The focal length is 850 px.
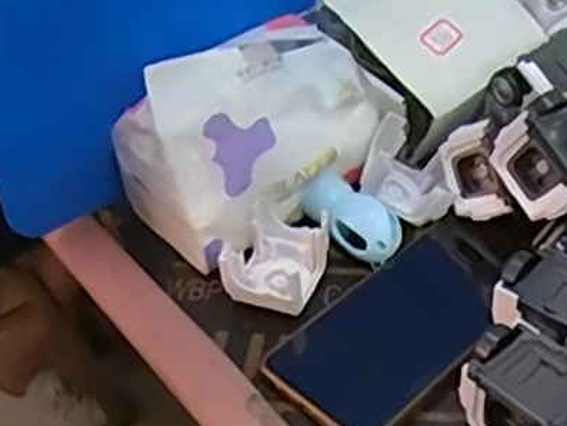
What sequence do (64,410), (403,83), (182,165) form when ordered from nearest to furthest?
(182,165) < (403,83) < (64,410)

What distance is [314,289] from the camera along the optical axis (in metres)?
0.48

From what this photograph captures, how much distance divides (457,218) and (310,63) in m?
0.13

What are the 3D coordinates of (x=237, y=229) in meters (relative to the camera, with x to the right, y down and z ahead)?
(-0.026, 0.009, 0.482)

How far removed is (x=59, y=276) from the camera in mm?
1097

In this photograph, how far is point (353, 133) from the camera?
53.4 cm

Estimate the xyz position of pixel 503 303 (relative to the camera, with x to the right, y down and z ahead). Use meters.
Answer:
(0.108, 0.044, 0.414)

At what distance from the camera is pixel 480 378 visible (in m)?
0.38

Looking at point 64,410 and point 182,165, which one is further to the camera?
point 64,410

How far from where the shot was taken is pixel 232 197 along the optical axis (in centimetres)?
47.1

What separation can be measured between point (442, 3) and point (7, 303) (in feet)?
2.42

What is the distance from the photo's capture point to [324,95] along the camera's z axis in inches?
20.28

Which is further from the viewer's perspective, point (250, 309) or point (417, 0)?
point (417, 0)

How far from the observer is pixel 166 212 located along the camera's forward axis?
1.585ft

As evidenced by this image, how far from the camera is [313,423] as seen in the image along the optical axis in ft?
1.35

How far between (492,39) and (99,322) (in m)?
0.83

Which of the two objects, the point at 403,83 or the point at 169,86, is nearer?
the point at 169,86

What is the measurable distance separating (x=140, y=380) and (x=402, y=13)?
3.132 feet

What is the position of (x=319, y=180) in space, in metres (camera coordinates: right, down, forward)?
(0.022, -0.019, 0.512)

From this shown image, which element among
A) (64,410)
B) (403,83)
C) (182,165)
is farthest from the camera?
(64,410)

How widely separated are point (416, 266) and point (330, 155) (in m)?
0.14

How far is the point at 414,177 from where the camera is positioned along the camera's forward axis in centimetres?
54.1

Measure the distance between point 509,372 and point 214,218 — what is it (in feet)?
0.59
